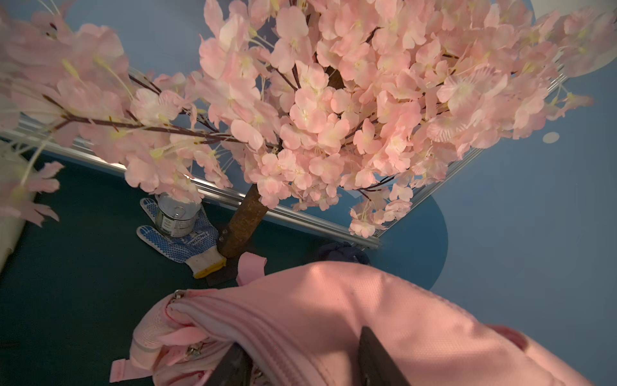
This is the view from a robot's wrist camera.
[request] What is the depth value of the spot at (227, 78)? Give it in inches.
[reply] approximately 5.8 inches
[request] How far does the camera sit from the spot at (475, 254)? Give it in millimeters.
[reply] approximately 524 millimeters
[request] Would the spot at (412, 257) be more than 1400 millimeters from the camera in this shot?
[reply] no
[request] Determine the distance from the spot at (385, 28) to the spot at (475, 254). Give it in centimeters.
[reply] approximately 54.0 centimeters
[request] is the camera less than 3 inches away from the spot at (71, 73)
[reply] no
